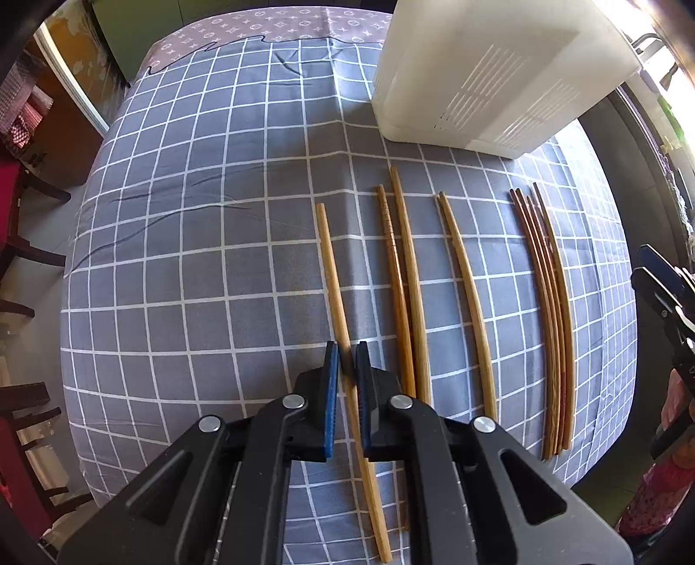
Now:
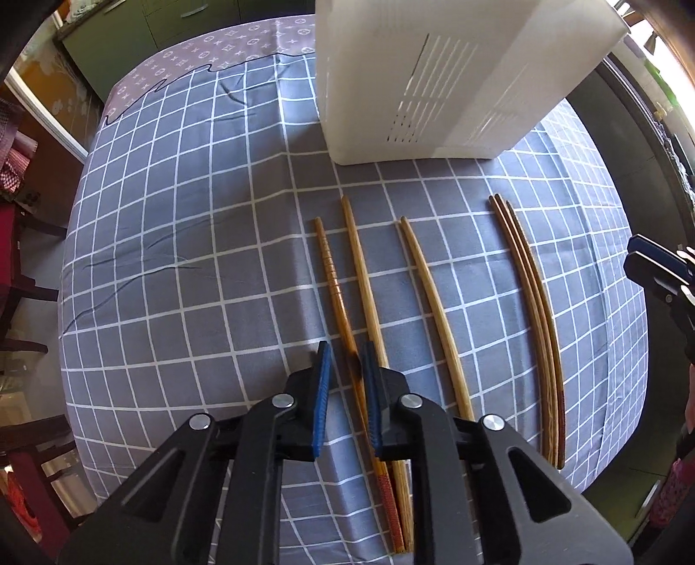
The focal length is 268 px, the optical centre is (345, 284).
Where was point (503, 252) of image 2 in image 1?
[519, 238]
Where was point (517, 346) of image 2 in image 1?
[529, 321]
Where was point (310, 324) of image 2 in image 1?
[357, 271]
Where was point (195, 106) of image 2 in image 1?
[249, 68]
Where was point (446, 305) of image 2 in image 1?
[474, 273]
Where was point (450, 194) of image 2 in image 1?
[478, 181]
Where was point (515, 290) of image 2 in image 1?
[528, 272]
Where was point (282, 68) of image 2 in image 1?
[335, 50]
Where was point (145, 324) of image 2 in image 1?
[177, 261]
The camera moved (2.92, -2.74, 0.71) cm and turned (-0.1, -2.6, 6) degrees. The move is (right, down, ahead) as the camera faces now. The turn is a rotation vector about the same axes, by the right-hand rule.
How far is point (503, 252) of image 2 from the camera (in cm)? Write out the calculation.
Match in image 1: (519, 238)
Lens distortion: too large to triangulate
Estimated depth ≈ 15.2 cm
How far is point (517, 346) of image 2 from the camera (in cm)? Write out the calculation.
Match in image 1: (529, 321)
Lens distortion: too large to triangulate
Estimated depth ≈ 14.3 cm
